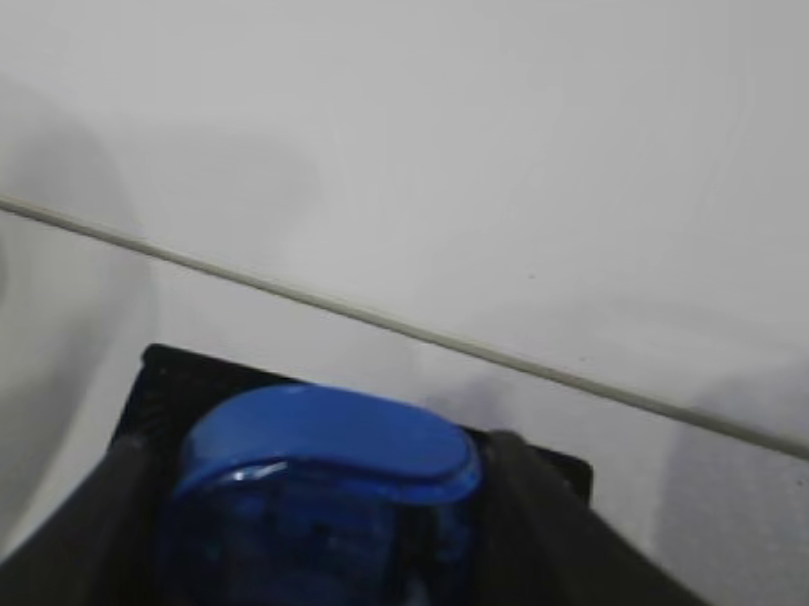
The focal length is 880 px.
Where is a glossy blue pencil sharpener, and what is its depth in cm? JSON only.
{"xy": [322, 534], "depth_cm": 10.2}
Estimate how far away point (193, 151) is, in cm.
29.5
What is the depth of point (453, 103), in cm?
30.9
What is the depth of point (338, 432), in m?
0.107
